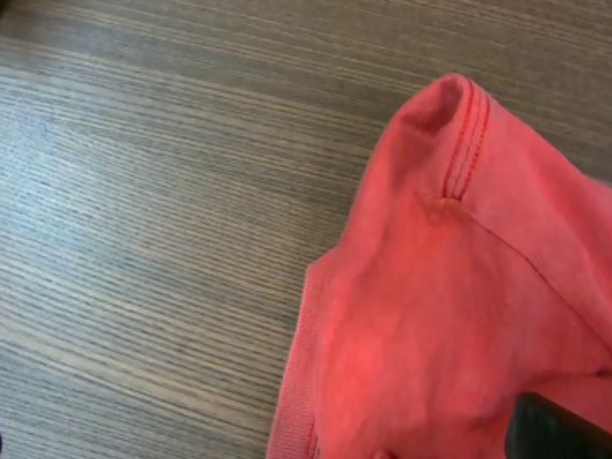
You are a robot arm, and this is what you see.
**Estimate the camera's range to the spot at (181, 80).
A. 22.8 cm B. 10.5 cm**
A.

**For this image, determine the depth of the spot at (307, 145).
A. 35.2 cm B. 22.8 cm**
B.

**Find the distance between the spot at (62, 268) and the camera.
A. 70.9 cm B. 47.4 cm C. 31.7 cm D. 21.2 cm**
D.

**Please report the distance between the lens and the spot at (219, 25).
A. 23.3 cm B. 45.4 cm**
A.

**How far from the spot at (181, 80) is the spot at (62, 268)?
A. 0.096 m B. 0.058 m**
A.

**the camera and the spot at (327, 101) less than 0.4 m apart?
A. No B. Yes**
B.

